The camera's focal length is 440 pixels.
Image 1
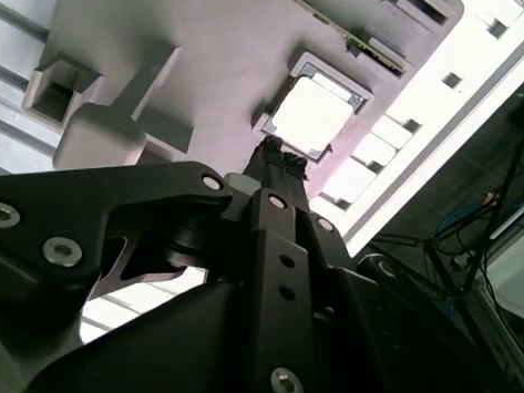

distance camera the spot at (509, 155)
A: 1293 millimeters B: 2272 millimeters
A
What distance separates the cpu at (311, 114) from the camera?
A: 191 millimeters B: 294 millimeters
B
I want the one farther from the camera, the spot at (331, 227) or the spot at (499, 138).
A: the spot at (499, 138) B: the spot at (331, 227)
A
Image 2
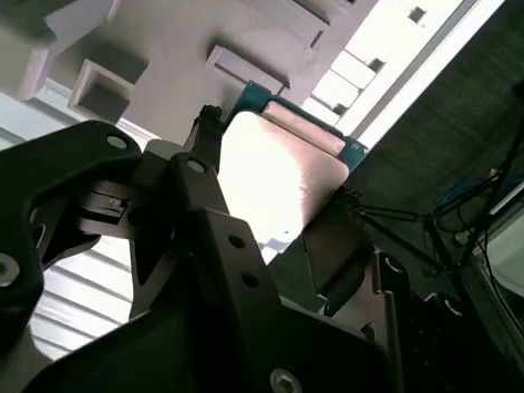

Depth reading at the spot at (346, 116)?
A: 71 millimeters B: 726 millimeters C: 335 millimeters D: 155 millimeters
C
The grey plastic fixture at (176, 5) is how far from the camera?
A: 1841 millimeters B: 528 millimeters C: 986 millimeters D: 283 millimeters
D
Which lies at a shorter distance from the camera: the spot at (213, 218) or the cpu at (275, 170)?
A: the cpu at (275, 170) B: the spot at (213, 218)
B
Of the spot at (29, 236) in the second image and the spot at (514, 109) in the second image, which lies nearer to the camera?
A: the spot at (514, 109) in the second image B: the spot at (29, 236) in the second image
B
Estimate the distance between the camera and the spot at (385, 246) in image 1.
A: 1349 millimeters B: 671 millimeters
A
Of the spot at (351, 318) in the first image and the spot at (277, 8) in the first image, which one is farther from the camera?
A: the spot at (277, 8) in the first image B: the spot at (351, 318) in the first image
A
